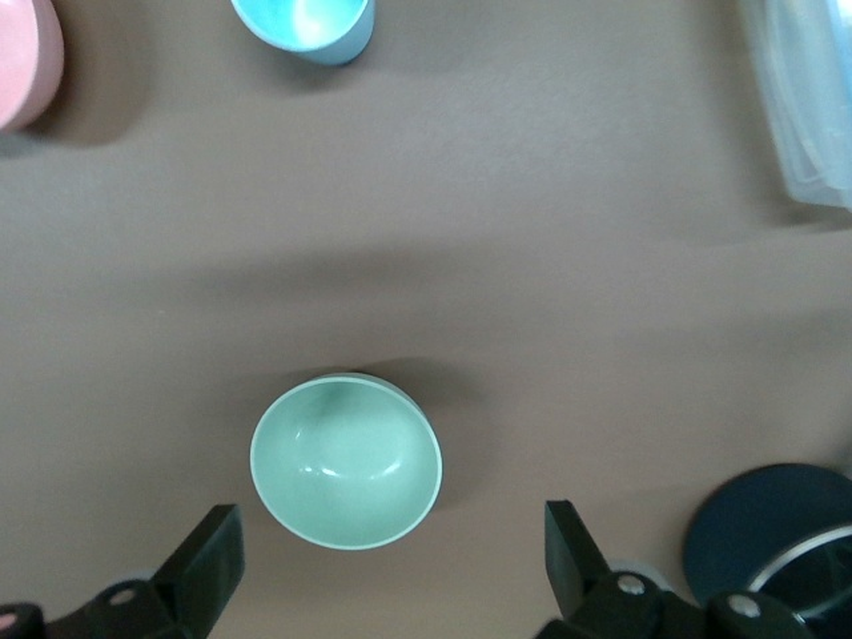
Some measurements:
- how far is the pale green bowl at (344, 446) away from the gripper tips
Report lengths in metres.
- 0.250 m.
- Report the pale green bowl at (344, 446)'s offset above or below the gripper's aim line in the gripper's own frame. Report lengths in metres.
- 0.066 m down.
